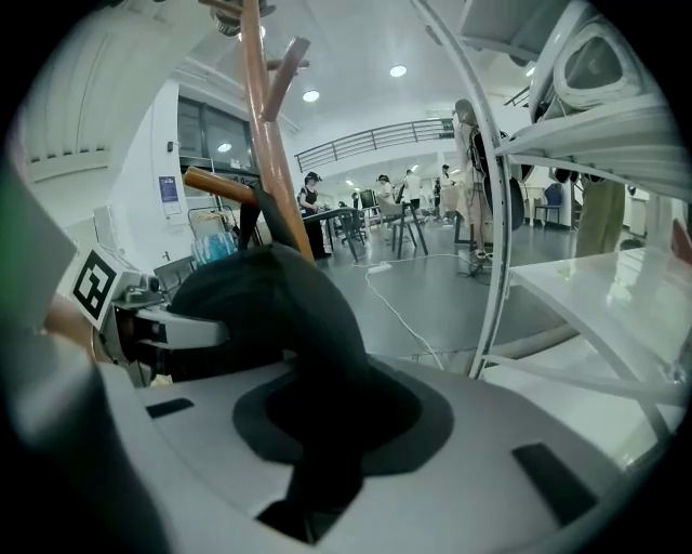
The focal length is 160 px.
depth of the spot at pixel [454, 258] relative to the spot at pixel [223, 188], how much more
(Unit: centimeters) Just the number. 137
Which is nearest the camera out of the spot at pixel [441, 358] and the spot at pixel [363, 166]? spot at pixel [441, 358]
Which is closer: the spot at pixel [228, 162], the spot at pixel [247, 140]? spot at pixel [228, 162]
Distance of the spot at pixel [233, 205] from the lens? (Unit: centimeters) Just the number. 311
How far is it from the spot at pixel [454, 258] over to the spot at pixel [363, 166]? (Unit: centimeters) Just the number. 474
